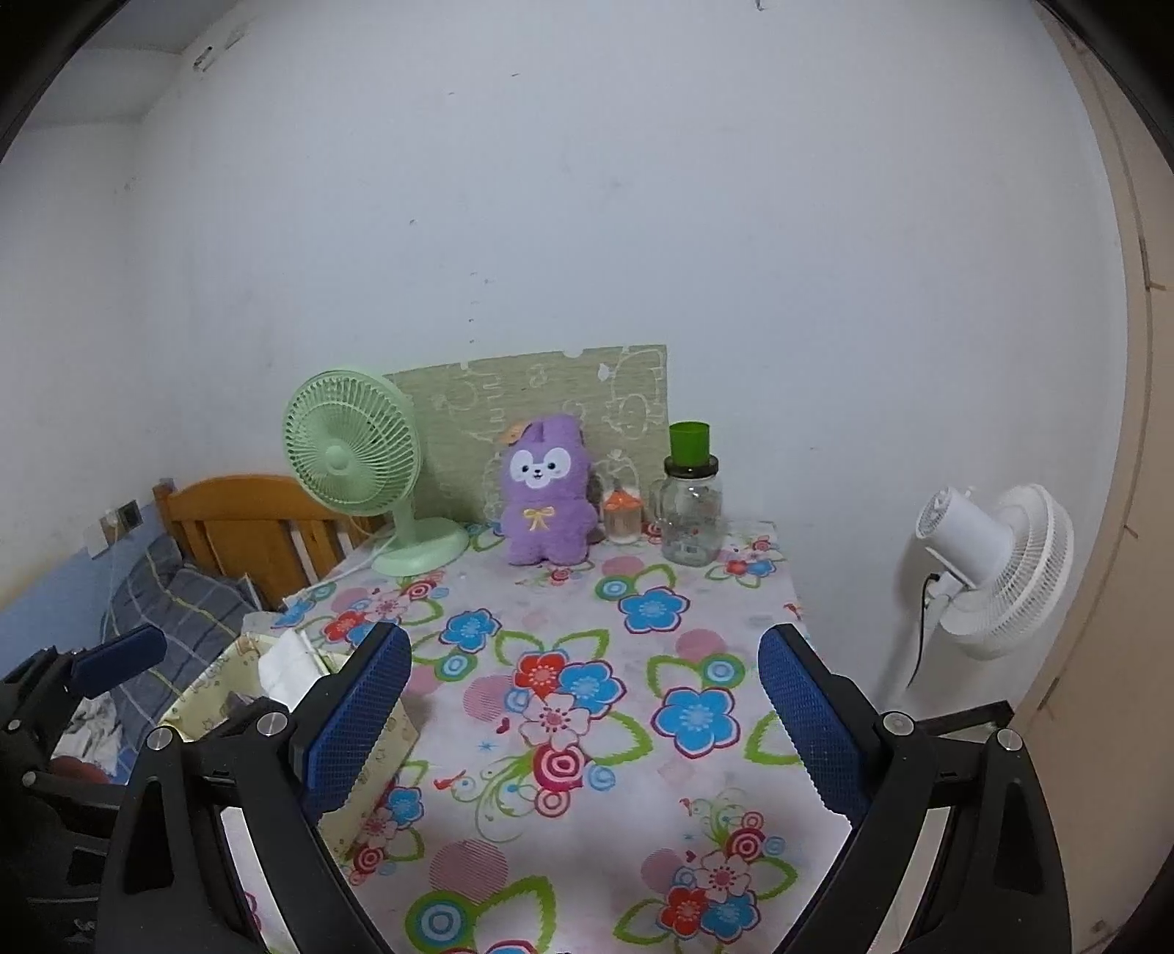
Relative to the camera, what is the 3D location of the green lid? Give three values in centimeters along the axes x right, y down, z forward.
(12.8, -8.3, 54.4)
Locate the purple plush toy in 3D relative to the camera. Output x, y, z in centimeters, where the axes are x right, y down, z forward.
(-4.8, 2.2, 62.6)
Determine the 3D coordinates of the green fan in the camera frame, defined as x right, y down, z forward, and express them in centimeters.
(-29.8, -7.8, 52.7)
